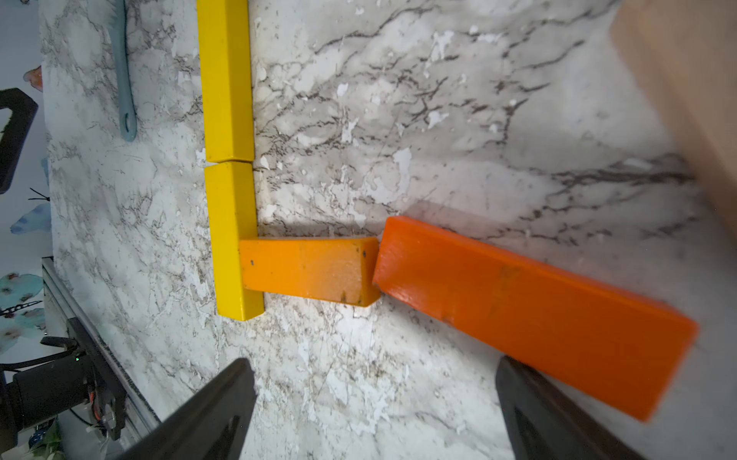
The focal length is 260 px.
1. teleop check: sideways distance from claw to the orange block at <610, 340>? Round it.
Around 7 cm to the right.
